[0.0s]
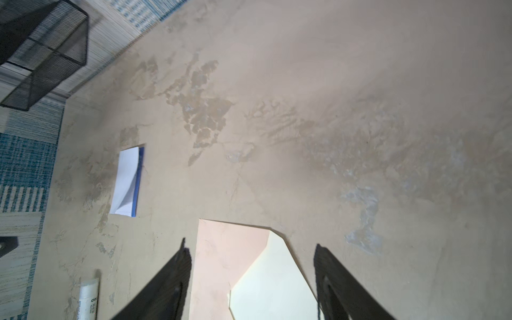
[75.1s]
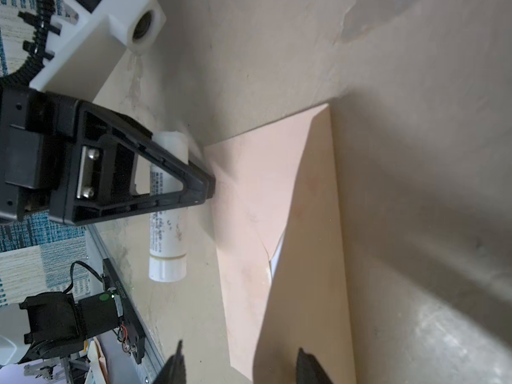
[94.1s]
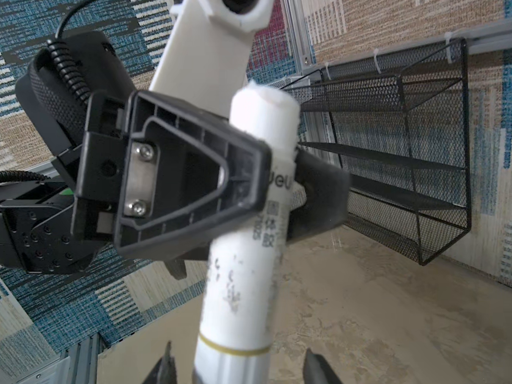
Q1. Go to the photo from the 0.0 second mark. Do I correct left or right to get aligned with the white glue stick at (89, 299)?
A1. left

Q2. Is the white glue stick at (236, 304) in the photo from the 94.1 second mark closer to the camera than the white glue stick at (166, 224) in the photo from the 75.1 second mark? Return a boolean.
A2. true

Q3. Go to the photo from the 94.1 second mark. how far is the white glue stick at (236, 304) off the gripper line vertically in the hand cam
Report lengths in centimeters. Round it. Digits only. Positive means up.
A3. 3

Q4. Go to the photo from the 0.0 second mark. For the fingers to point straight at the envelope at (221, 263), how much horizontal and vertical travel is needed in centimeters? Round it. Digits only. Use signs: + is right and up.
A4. (-4, -13)

